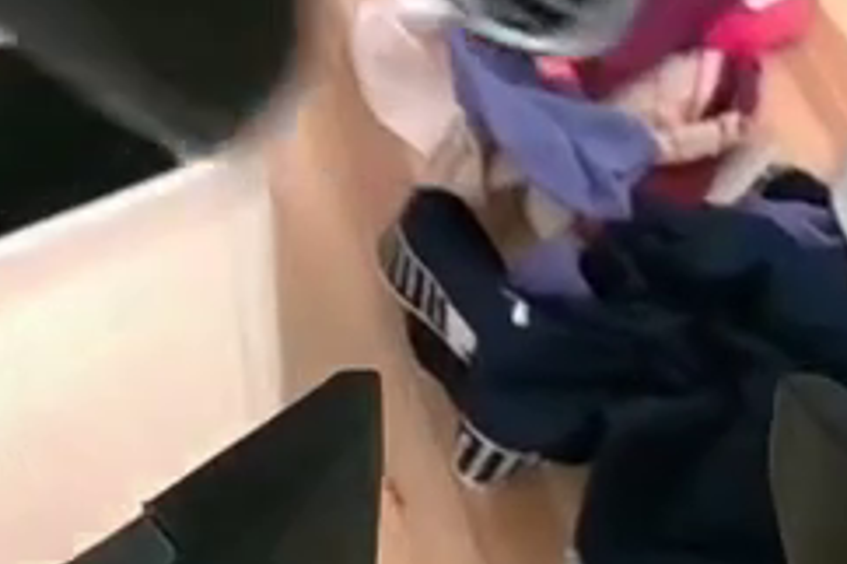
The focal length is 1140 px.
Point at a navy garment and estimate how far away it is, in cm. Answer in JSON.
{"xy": [617, 383], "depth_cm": 40.5}
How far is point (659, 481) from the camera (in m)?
0.397
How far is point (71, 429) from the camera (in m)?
0.348
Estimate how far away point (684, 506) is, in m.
0.394
